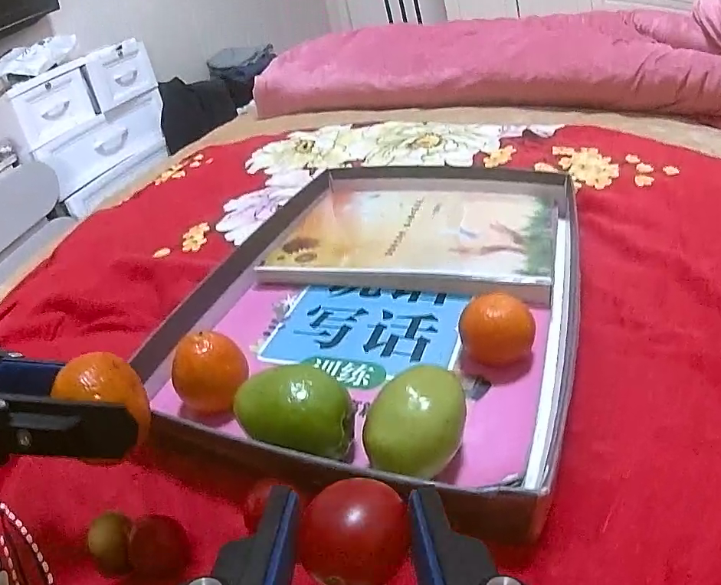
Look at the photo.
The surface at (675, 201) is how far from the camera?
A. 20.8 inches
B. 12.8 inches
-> B.
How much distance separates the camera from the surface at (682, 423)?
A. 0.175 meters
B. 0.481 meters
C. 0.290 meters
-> A.
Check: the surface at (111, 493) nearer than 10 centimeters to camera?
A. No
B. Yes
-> A.
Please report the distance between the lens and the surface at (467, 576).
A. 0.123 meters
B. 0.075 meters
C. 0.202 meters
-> B.
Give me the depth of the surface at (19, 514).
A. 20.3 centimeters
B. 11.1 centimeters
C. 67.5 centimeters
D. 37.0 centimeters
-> A.
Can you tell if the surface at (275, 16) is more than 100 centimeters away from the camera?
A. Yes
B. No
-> A.
